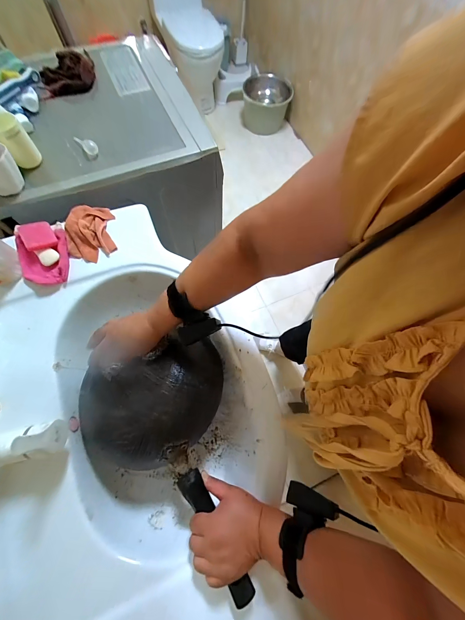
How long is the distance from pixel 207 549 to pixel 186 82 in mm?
2970

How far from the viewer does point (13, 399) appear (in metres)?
0.44

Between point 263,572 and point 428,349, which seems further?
point 263,572

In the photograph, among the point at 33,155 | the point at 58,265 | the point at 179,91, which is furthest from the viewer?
the point at 179,91

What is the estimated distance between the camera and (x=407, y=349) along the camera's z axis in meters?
0.16

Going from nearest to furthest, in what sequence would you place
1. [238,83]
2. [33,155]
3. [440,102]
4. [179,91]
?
[440,102] → [33,155] → [179,91] → [238,83]

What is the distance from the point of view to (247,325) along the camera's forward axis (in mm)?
1301

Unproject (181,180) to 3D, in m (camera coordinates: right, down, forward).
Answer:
(-0.148, -0.378, 0.693)

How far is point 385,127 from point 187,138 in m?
0.71

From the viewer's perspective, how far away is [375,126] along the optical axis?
0.466 ft

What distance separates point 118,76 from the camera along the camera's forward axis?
78.7 cm

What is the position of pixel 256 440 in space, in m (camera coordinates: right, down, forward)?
(0.044, 0.245, 0.446)

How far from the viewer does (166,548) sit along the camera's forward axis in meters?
0.39

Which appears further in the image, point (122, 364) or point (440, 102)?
point (122, 364)

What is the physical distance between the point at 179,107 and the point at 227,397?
0.83 metres

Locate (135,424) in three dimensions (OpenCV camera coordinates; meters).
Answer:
(-0.158, 0.186, 0.387)

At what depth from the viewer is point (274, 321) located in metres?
1.30

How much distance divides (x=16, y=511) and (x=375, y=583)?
50.2 centimetres

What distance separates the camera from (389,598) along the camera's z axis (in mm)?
219

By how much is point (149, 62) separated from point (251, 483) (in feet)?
4.15

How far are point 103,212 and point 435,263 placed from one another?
0.65 meters

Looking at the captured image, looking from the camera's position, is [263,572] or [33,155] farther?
[33,155]

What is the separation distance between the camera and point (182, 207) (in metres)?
0.79
